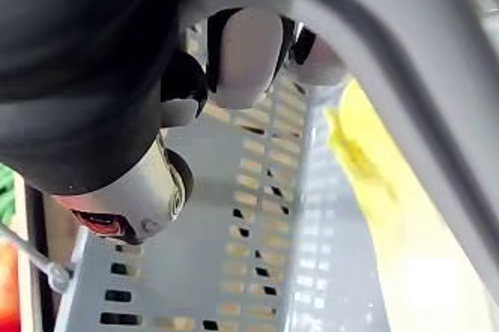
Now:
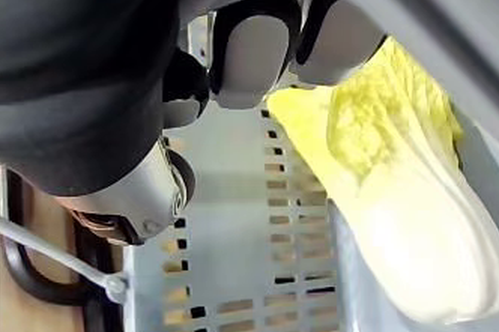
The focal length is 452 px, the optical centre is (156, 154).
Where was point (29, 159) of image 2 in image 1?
on the gripper
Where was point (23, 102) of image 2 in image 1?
on the gripper
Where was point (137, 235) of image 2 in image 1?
on the gripper
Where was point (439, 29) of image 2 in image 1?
on the gripper
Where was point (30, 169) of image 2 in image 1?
on the gripper
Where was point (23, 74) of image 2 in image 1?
on the gripper
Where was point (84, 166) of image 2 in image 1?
on the gripper
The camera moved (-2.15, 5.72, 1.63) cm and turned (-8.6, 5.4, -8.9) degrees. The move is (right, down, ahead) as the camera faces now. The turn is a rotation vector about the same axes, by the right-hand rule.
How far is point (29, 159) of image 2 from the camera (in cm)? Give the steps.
Match in image 1: it moves with the camera, so can't triangulate
Depth by eye ≈ 7.1 cm
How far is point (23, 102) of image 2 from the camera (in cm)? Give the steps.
Match in image 1: it moves with the camera, so can't triangulate
Depth by eye ≈ 6.4 cm
